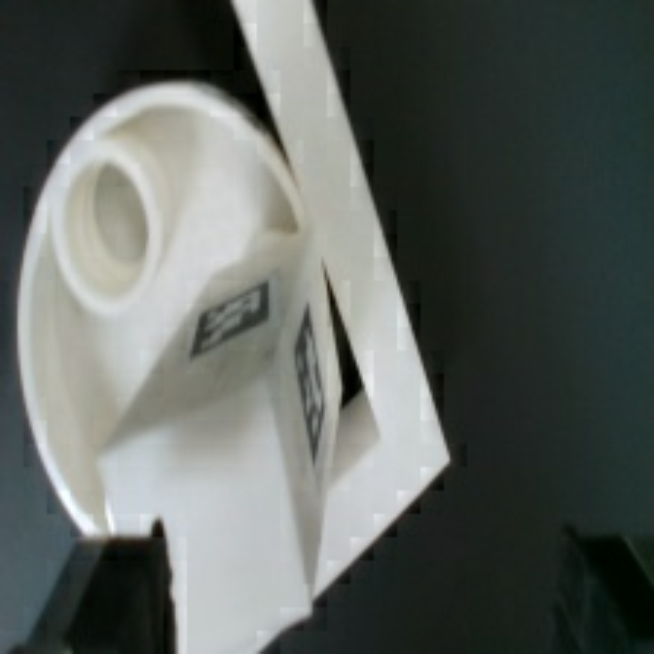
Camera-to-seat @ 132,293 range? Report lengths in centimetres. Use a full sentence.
The distance from the camera to the seat @ 132,293 is 15.2 centimeters.
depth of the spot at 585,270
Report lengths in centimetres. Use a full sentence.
The camera sees the spot at 585,270 at a depth of 19.8 centimeters.
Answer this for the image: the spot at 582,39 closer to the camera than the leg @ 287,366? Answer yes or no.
no
